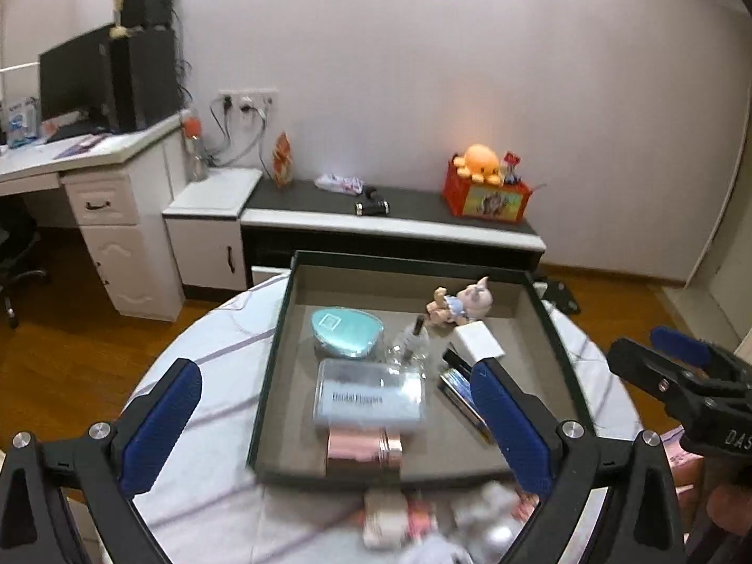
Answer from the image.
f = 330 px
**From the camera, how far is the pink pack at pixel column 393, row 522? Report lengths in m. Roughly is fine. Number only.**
0.17

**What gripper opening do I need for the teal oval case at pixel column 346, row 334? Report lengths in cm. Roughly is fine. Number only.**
6

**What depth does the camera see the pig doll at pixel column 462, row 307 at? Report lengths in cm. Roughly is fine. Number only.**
34

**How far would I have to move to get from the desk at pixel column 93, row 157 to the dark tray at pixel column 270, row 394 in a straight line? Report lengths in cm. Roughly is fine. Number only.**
96

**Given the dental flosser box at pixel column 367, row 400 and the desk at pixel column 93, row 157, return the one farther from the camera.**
desk

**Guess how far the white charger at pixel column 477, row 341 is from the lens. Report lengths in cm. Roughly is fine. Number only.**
30

